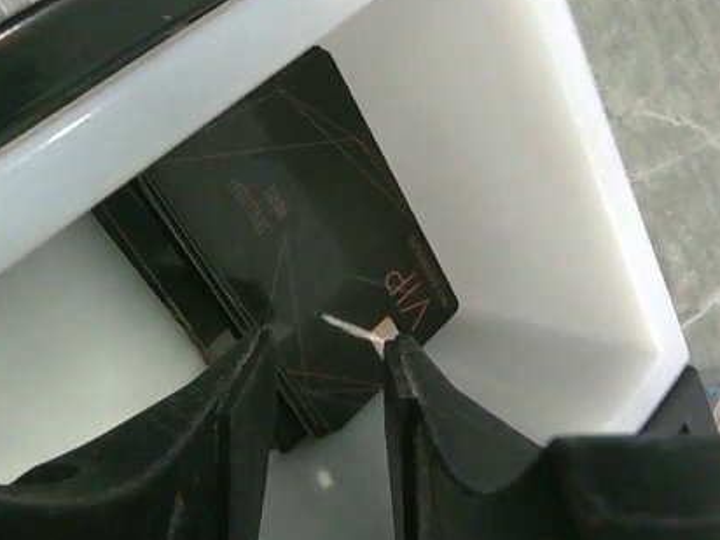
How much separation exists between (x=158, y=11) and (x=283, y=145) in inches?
3.19

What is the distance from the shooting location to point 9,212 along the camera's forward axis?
0.08 m

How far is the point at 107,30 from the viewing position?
0.08 metres

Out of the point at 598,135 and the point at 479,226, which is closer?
the point at 598,135

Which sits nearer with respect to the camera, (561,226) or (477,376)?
(561,226)

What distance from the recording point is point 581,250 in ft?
0.48

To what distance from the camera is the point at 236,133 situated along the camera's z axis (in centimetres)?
15.7

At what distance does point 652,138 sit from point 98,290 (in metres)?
0.22

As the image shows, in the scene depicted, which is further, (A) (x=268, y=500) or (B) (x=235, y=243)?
(A) (x=268, y=500)

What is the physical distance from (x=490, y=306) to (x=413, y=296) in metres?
0.02

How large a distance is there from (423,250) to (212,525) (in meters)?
0.12

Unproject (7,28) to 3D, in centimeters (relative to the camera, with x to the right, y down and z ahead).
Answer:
(-3.9, -2.7, 7.5)

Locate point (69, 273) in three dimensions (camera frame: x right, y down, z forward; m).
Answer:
(-0.066, 0.001, 0.155)

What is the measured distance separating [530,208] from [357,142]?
5.0cm

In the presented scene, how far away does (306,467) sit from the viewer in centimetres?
18.4

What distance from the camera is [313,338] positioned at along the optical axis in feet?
0.58

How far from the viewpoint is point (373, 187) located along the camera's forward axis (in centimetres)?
18.0

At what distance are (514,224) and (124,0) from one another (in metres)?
0.10

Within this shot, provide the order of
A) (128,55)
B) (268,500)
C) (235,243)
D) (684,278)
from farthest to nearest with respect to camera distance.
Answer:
(684,278) → (268,500) → (235,243) → (128,55)

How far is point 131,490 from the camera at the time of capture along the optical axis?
62 mm

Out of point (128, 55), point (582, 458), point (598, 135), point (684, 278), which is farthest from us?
point (684, 278)

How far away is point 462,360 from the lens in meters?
0.19

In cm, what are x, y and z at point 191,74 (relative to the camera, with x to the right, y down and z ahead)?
(-2.1, -2.5, 8.6)
